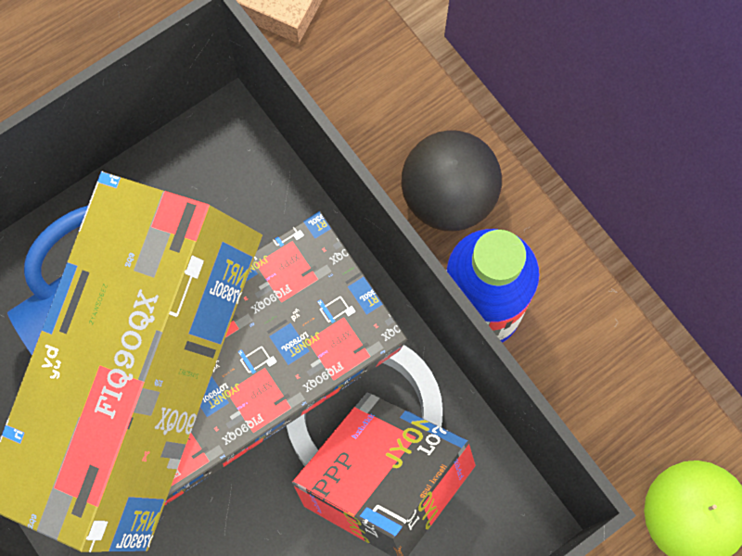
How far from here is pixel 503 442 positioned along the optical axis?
79.7 centimetres

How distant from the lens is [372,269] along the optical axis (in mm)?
828

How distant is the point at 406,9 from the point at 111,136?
1.154 metres

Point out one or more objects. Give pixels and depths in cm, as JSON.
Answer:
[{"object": "bottle", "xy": [495, 277], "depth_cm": 70.3}]

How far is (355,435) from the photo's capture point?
74.5 cm

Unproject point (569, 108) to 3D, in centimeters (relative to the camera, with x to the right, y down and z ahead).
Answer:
(26.5, -22.7, 164.9)

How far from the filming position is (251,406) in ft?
2.310

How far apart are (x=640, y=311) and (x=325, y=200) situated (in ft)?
0.740

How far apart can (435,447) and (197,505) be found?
166 mm

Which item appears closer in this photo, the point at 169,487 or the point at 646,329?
the point at 169,487

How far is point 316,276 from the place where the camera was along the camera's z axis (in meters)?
0.727

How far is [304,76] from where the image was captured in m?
0.870

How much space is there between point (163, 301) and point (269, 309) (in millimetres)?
100

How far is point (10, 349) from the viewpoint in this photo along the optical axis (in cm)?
81.1

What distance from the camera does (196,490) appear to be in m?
0.787

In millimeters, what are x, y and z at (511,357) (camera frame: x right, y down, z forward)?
(79, 45, 693)

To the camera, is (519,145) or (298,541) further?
(519,145)
